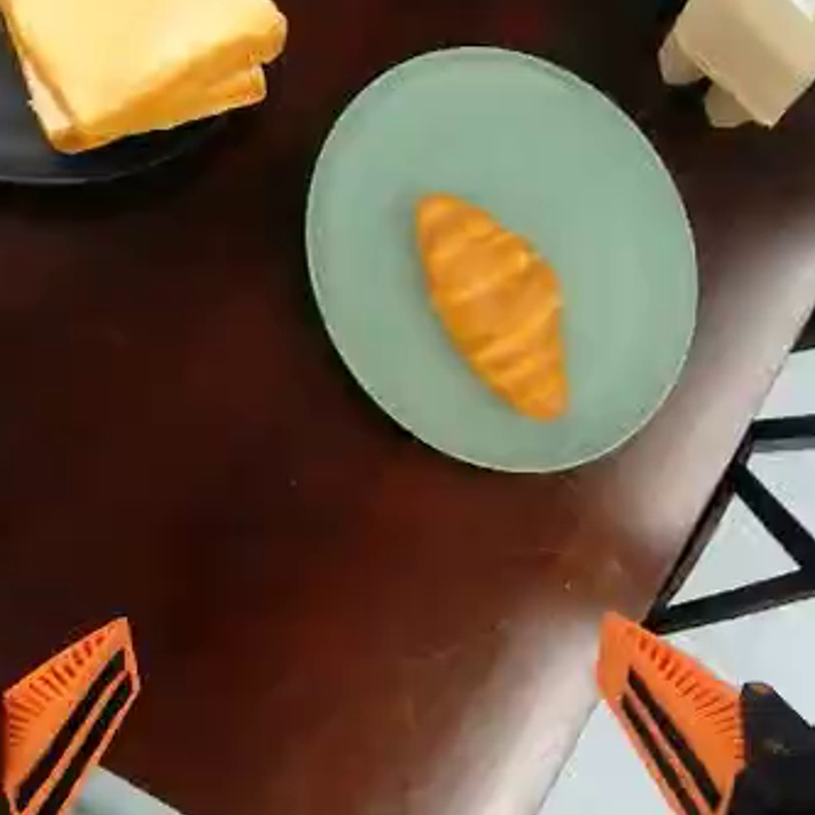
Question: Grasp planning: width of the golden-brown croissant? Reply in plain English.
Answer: To fit around the golden-brown croissant, the fingers should spread 2.7 inches.

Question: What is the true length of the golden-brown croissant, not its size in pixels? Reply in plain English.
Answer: Physically, the golden-brown croissant is about 4.3 inches in length.

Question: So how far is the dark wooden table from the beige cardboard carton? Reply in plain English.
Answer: The estimated distance from the beige cardboard carton to the dark wooden table is 16.7 inches.

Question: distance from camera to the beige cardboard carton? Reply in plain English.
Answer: From the viewpoint of this photo, the beige cardboard carton is 13.6 inches away.

